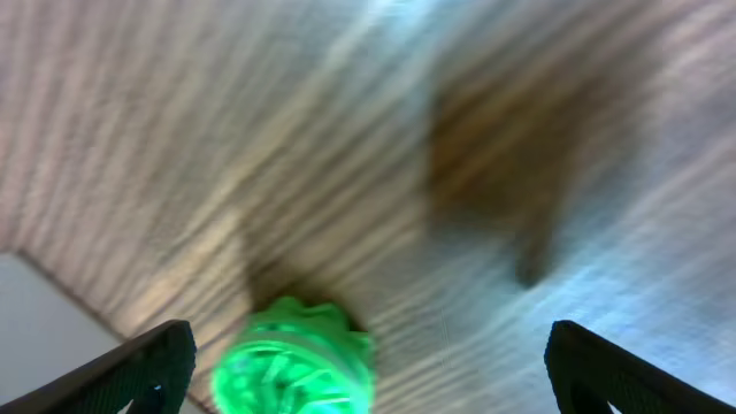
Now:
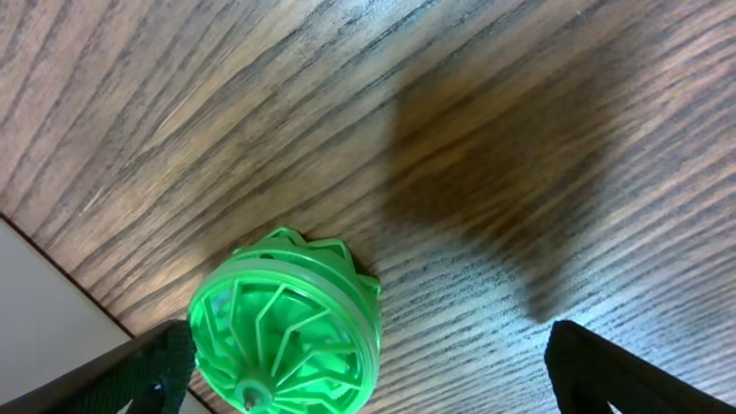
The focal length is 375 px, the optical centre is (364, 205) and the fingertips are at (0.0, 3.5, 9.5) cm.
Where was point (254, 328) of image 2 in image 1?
[265, 386]
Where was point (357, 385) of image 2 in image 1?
out of view
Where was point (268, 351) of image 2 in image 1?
[277, 402]
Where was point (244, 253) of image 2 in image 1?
[257, 324]
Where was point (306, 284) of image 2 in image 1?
[302, 349]
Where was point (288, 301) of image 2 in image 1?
[290, 363]
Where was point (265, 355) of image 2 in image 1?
[275, 406]
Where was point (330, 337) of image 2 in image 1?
[326, 388]
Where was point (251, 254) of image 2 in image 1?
[262, 325]
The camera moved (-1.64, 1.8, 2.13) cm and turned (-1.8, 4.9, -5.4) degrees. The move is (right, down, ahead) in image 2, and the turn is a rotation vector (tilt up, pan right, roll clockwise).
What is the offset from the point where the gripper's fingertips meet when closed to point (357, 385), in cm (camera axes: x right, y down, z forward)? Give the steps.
Same point in image 1: out of view, so can't triangulate
Depth by eye ≈ 8.8 cm
Right of the camera = (x - centre x) · depth / focal length = (357 - 364) · 8.8 / 375 = -0.2 cm
Down from the camera = (y - centre y) · depth / focal length = (385 - 205) · 8.8 / 375 = 4.2 cm
From the fingertips = (right, down, depth) - fingertips = (-0.2, 4.2, 8.8) - (0.0, 3.5, 9.5) = (-0.2, 0.7, -0.7) cm
Between the fingers? yes
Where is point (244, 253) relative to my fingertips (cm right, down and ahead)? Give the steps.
Same point in image 1: (257, 324)
Lens distortion: small
With the camera's turn undone = (257, 324) rotated by (1.8, -4.9, 5.4) degrees = (212, 302)
Disparity in y = 302 - 253 = 49 px
Pixels from centre = 302 - 205 = 97 px
Depth = (focal length · move down - pixels from centre · move ahead) / disparity = (375 · 1.8 - 97 · 2.13) / 49 = (675 - 206.61) / 49 = 468.39 / 49 = 9.6 cm
Right of the camera = (x - centre x) · depth / focal length = (244 - 364) · 9.6 / 375 = -3.1 cm
Down from the camera = (y - centre y) · depth / focal length = (253 - 205) · 9.6 / 375 = 1.2 cm
From the fingertips = (right, down, depth) - fingertips = (-3.1, 1.2, 9.6) - (0.0, 3.5, 9.5) = (-3.1, -2.3, 0.1) cm
Between the fingers? no
